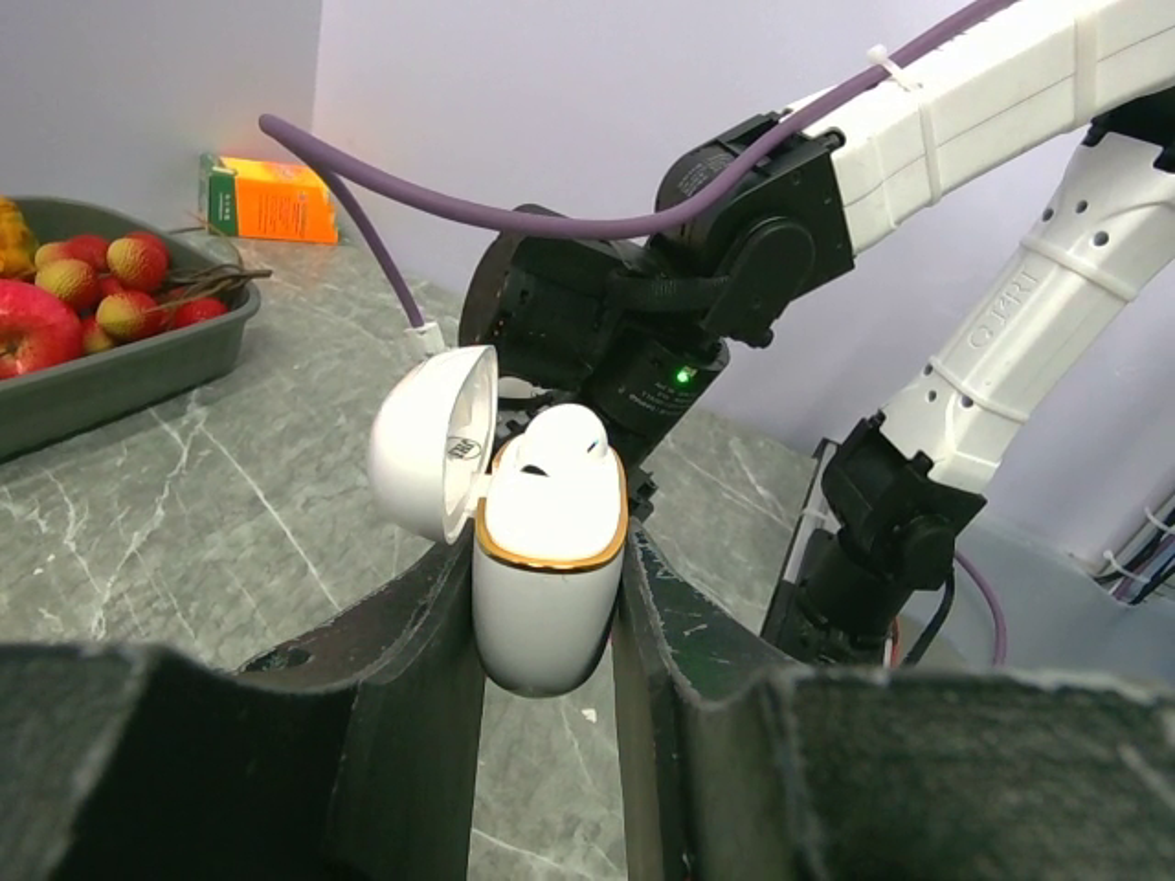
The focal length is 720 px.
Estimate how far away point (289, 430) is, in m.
0.535
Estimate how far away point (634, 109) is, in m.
0.715
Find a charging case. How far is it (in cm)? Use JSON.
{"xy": [548, 509], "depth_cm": 10.9}
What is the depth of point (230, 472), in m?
0.480
